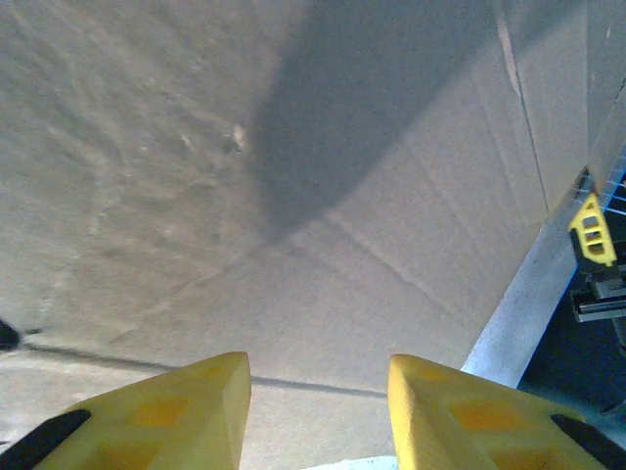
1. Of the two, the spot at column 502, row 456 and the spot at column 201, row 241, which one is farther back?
The spot at column 201, row 241.
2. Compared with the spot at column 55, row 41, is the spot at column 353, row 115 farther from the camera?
Yes.
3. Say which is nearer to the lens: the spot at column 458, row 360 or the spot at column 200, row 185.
The spot at column 200, row 185.
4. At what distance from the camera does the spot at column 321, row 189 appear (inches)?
5.1 in.
